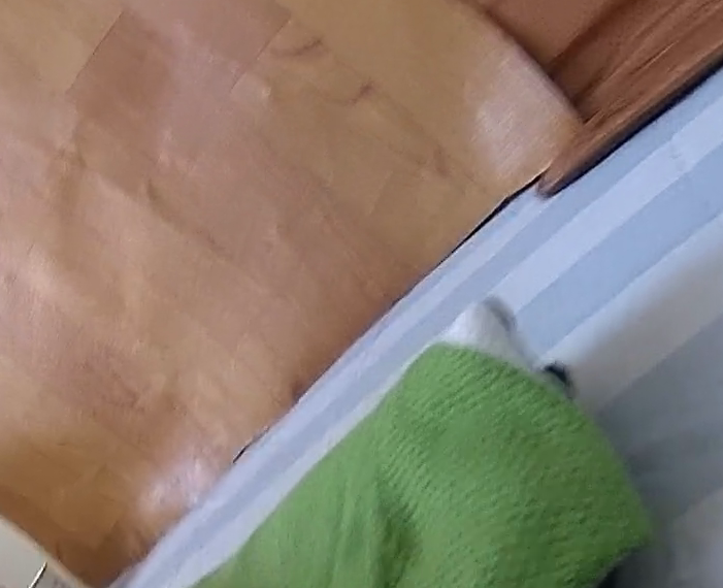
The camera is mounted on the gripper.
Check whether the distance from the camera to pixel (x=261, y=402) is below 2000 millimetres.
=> Yes
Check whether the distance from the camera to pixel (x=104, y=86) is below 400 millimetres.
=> No
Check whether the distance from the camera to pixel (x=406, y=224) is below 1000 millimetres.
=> Yes
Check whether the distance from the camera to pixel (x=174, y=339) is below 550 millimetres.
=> No
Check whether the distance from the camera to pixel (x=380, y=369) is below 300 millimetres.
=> No
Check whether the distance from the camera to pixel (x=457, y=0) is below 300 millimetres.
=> No
